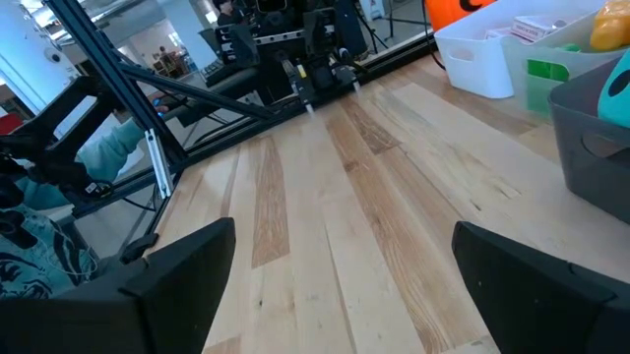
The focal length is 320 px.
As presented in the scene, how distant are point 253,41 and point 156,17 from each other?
354.4 cm

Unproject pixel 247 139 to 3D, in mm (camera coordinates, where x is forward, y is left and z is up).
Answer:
(691, 146, 84)

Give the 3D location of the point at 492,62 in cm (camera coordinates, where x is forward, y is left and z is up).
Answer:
(38.6, -21.5, 14.1)

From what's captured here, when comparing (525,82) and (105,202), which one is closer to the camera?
(525,82)

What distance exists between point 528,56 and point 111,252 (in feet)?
2.086

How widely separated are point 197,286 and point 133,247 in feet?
1.560

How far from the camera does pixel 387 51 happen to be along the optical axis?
2.427ft

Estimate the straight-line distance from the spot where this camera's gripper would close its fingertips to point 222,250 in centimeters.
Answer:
4.1

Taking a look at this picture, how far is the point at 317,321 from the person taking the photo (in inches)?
10.05

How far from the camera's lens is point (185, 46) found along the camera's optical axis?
343.0 centimetres

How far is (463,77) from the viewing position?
0.453 meters

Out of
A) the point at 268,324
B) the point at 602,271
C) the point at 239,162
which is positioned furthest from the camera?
the point at 239,162

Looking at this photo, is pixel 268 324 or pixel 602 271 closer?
pixel 602 271

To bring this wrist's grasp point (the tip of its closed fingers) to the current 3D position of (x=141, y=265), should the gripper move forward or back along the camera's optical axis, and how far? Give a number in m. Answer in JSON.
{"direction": "back", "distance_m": 0.039}

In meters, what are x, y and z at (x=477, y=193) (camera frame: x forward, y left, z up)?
(0.295, -0.151, -0.014)

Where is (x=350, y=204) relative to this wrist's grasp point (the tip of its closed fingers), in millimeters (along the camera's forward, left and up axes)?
(252, -30, -11)

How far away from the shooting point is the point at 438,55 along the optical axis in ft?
2.075

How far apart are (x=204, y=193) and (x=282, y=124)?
0.225 metres

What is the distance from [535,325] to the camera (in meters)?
0.072

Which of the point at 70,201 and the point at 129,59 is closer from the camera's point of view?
the point at 129,59

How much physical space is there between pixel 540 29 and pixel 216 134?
68.1 centimetres

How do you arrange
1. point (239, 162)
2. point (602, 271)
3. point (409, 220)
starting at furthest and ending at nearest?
1. point (239, 162)
2. point (409, 220)
3. point (602, 271)

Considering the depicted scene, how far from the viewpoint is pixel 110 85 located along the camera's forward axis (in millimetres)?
600

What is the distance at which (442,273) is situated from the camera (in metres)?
0.243

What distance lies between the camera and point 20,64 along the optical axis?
235.4cm

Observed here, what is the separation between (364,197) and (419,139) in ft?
0.389

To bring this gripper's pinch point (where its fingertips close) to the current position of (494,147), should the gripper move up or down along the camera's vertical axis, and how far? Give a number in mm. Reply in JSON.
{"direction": "up", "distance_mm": 52}
